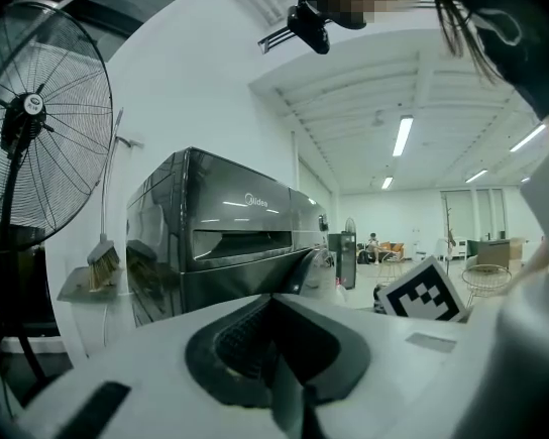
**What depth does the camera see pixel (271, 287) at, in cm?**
23.1 centimetres

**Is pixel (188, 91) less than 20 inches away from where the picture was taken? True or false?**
False

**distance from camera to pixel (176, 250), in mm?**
131 millimetres

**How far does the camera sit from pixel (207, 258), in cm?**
14.6 centimetres

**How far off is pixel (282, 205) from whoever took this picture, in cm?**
27.4 centimetres

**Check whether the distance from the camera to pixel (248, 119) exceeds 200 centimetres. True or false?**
False

